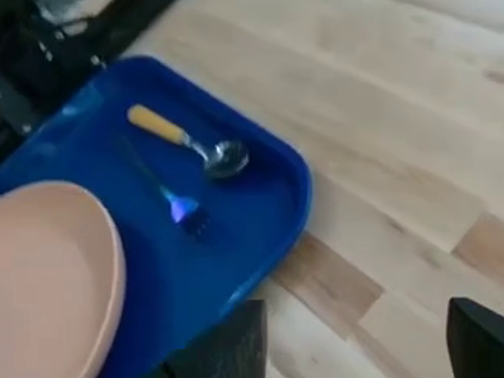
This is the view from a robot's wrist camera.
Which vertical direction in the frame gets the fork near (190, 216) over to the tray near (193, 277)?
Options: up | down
down
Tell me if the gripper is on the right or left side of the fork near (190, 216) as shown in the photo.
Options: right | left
right
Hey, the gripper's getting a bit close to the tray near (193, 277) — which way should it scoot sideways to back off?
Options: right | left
right
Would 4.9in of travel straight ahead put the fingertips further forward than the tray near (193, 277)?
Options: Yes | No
No
